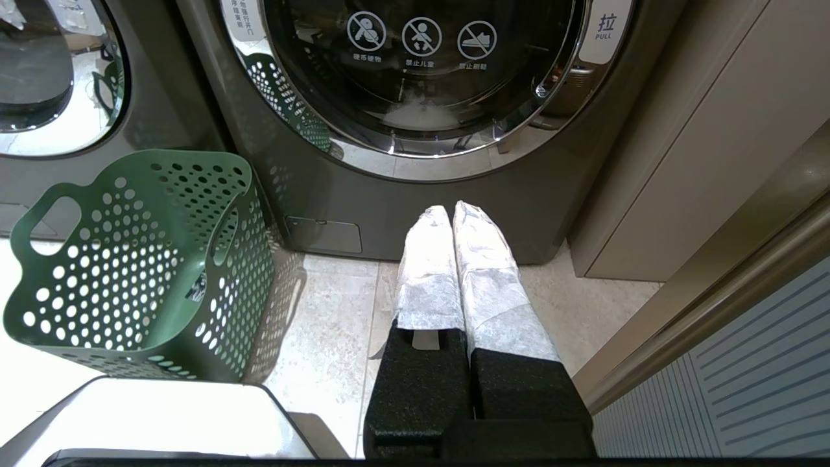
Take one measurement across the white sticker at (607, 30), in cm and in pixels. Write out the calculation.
Actual size: about 4.8 cm
Edge pixels: (587, 25), (622, 34)
Size in the image = sqrt((622 - 587)^2 + (34 - 25)^2) = 36 px
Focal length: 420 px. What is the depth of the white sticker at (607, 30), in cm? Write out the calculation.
Depth = focal length * actual size / size in the image = 420 * 4.8 / 36 = 56.0 cm
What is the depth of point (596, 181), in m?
0.835
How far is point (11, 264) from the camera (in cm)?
95.8
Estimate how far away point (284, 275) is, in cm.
96.4
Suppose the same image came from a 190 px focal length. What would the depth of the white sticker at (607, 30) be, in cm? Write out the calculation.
Depth = focal length * actual size / size in the image = 190 * 4.8 / 36 = 25.3 cm
